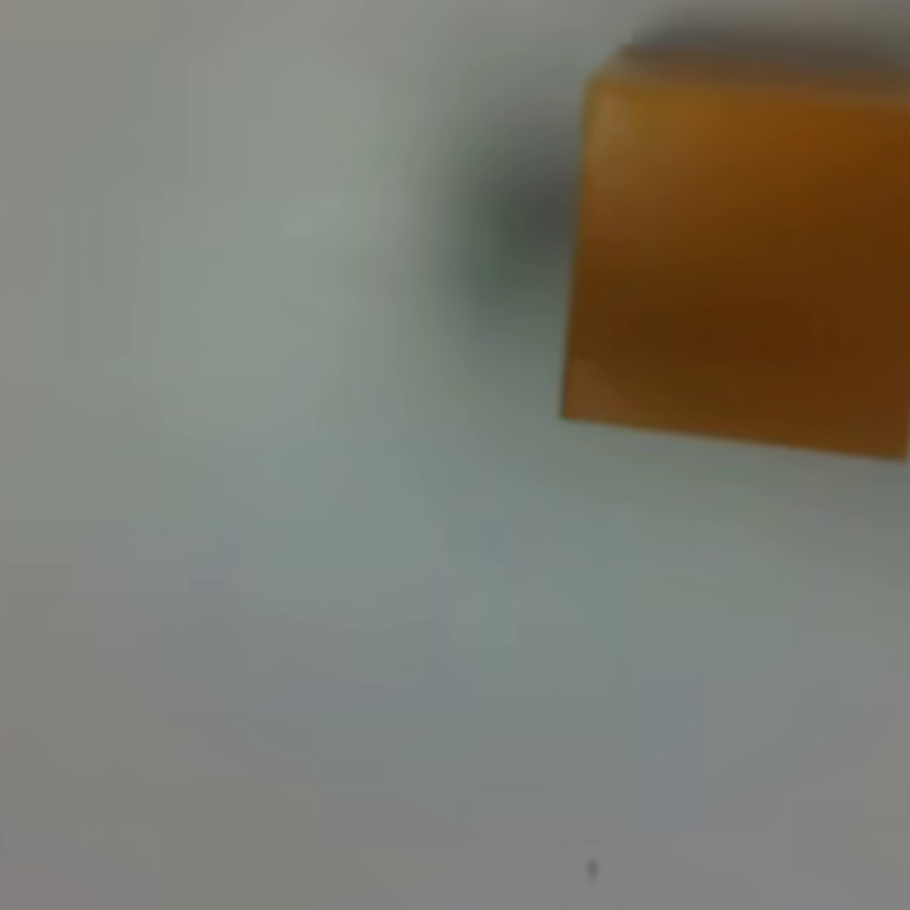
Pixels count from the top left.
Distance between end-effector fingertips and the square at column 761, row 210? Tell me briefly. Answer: Straight-line range from the fingertips to the square at column 761, row 210: 7.0 centimetres.
